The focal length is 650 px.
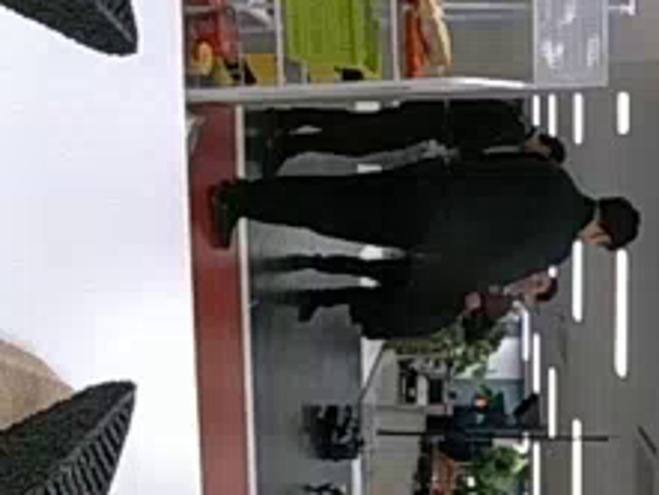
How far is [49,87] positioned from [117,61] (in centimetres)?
9.4

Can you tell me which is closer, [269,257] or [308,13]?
[308,13]

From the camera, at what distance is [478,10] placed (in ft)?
6.67

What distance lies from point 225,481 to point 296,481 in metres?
1.37

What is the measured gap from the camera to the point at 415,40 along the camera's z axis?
4.873ft

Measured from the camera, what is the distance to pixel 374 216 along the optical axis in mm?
2545

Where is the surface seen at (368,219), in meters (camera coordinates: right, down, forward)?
(0.158, -0.114, 2.557)

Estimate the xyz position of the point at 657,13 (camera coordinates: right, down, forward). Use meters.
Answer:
(1.054, -0.754, 1.945)

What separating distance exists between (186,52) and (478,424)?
6965 mm

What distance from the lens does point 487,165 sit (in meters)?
2.51

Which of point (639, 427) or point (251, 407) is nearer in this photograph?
point (251, 407)

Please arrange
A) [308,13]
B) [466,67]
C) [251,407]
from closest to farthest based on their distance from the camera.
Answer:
1. [308,13]
2. [466,67]
3. [251,407]

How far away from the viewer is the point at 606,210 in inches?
101.24

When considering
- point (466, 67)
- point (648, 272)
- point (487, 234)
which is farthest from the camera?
point (648, 272)

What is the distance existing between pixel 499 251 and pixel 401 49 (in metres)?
1.22

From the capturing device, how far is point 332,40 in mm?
1514

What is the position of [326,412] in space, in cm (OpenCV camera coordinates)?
(-1.0, 130.3, 519.3)

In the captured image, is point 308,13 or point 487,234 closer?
point 308,13

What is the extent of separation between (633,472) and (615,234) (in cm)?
421.5

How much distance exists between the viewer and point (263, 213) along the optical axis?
109.16 inches

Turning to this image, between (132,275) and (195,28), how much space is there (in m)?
1.23

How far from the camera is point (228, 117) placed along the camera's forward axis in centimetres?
308.5

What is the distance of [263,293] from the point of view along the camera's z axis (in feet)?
11.83
